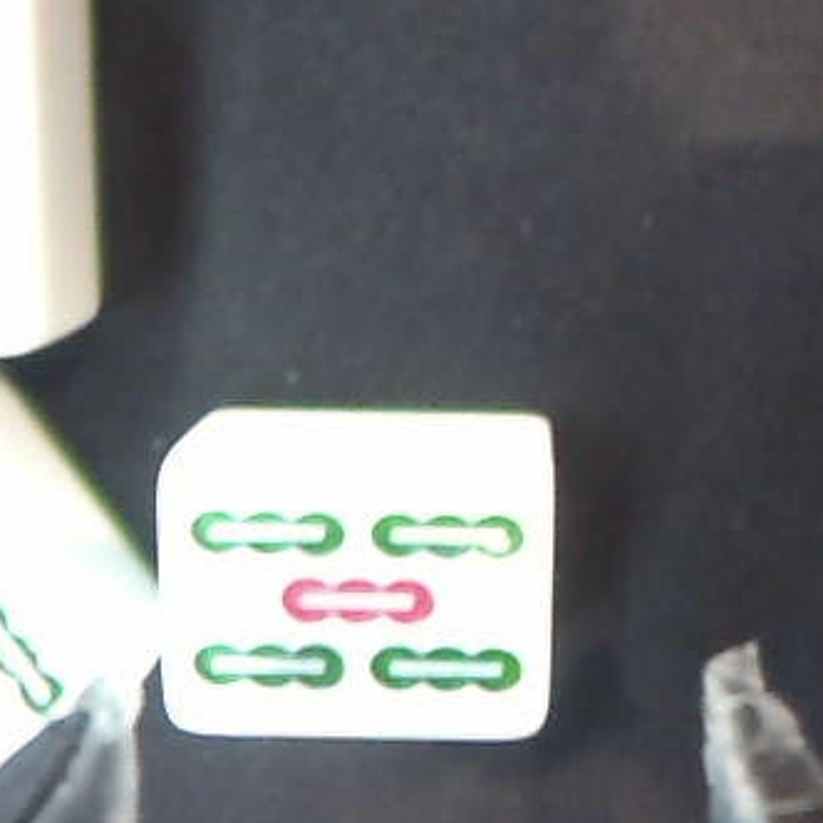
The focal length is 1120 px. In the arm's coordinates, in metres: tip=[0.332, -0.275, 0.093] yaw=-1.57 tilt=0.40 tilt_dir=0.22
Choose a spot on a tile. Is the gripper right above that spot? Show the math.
Tile: at (360, 571)
Spot straight below the gripper: (471, 561)
Error right in the image ≈ -0.013 m
Error up in the image ≈ -0.002 m
Image right, in the arm's axes = (cos(yaw), sin(yaw)) = (cos(-1.57), sin(-1.57)) = (0.001, -1.000)
Image up, in the arm's axes = (-sin(yaw), cos(yaw)) = (1.000, 0.001)
Move = error right · image right + error up · image up = -0.013 · (0.001, -1.000) + (-0.002) · (1.000, 0.001) = (-0.002, 0.013) m
New position = tip + move = (0.332, -0.275) + (-0.002, 0.013) = (0.330, -0.262) m
Length of the move = √((-0.002)² + 0.013²) = 0.013 m
Lined up (within 0.02 m)? 0.013 < 0.02, so yes
